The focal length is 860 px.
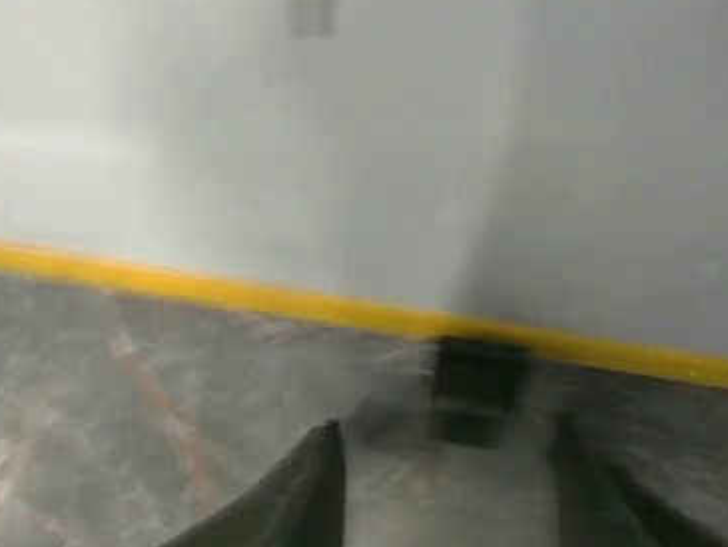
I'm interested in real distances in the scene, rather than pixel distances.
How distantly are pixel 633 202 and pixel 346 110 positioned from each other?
1.86 inches

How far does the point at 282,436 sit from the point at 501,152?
0.216ft

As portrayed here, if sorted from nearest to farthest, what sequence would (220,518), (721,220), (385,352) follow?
1. (220,518)
2. (721,220)
3. (385,352)

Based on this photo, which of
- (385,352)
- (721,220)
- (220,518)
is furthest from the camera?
(385,352)

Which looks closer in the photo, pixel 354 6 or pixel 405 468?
pixel 354 6

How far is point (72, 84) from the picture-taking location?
150 millimetres

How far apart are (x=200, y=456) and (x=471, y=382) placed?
6.3cm

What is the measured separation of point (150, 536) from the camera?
0.173 metres

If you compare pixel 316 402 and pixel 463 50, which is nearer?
pixel 463 50

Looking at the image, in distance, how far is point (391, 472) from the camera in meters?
0.156

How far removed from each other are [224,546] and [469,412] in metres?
0.050

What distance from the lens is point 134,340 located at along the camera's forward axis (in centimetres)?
16.2

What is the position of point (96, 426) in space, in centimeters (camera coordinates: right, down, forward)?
(-5.0, 2.9, 16.9)

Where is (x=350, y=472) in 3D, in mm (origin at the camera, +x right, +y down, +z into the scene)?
(-2, 28, 121)

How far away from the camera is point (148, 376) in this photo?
163 millimetres

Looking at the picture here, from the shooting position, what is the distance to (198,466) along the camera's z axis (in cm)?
16.6

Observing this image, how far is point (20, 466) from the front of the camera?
176mm

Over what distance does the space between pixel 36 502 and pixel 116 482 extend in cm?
1.9

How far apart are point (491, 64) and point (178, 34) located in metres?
0.050

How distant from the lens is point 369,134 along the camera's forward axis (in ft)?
0.458

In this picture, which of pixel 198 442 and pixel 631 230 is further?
pixel 198 442

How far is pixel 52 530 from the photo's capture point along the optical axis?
178mm

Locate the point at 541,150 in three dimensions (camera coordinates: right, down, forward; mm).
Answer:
(28, -19, 133)
